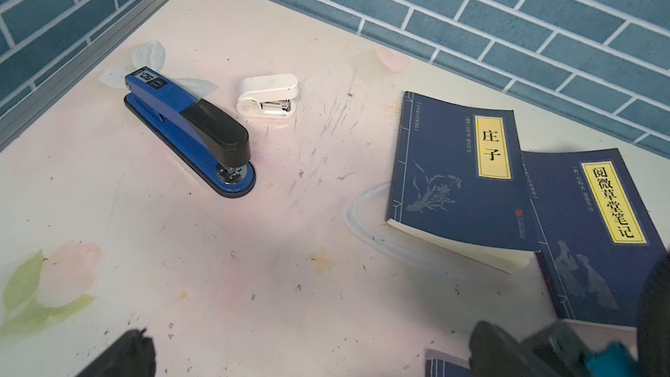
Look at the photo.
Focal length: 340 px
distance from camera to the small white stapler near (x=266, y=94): 35 cm.
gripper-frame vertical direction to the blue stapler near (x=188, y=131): Down.
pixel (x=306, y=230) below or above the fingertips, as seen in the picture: Above.
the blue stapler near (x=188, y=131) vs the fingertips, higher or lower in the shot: Higher.
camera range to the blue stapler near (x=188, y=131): 29 cm.
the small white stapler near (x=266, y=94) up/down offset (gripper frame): 3 cm down.
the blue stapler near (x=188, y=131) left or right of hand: Left.
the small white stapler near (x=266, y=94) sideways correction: 5 cm to the left.
